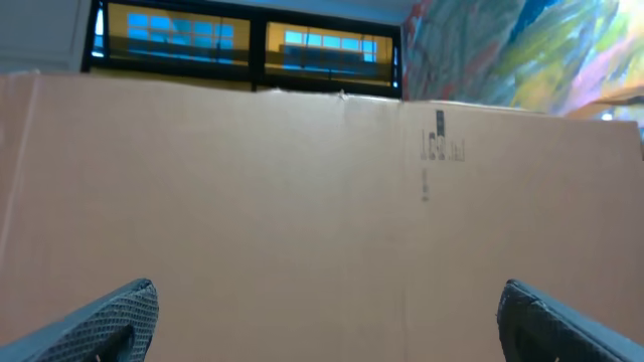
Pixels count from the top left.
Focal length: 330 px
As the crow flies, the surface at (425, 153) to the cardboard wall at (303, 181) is 0.296 m.
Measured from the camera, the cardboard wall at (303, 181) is 0.706 m away.
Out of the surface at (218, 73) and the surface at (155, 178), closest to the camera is the surface at (155, 178).
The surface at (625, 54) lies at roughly 0.987 m from the camera.
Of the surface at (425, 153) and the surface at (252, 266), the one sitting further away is the surface at (425, 153).
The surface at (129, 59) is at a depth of 2.030 m.
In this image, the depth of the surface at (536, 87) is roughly 1.256 m.
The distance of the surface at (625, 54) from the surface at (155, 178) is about 1.355 m.
